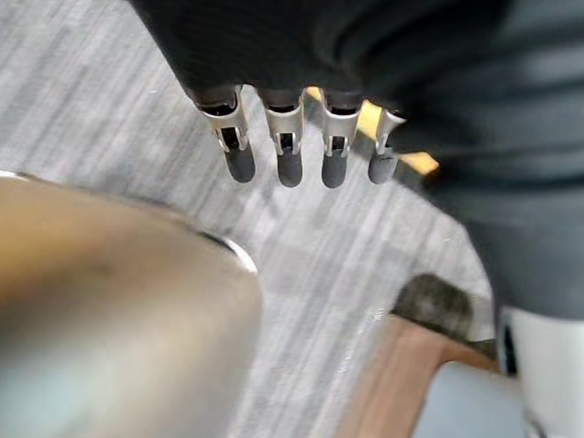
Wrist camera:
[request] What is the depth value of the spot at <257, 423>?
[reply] 549 millimeters
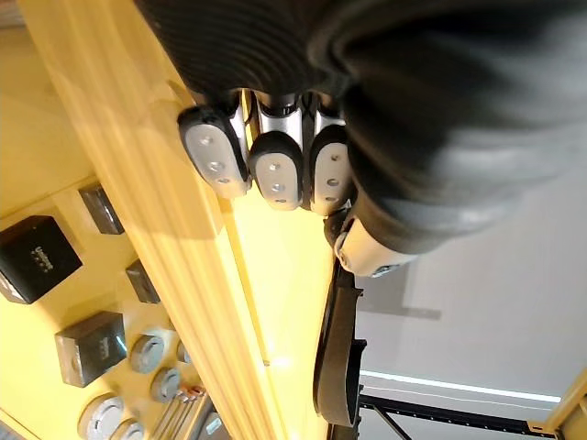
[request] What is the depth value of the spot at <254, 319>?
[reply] 150 millimeters
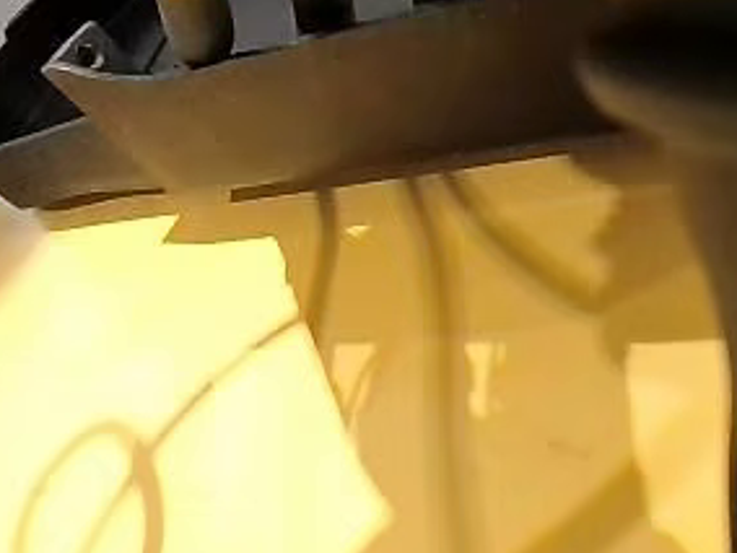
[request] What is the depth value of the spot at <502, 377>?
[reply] 123 millimeters
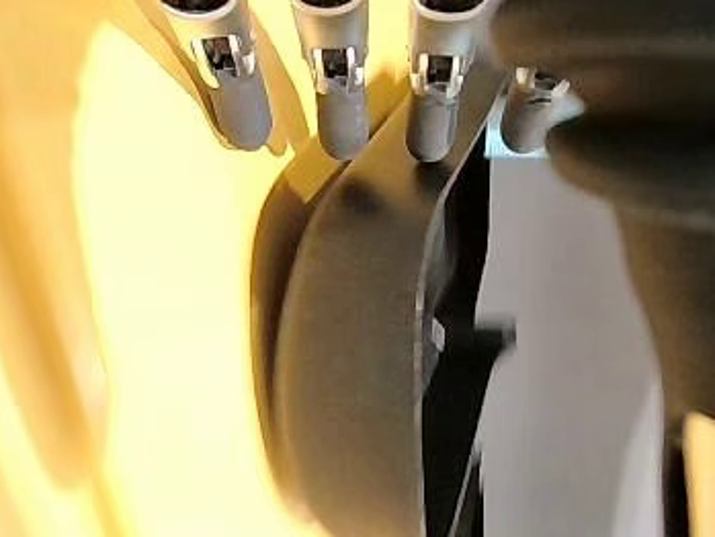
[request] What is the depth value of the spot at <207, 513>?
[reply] 156 millimeters
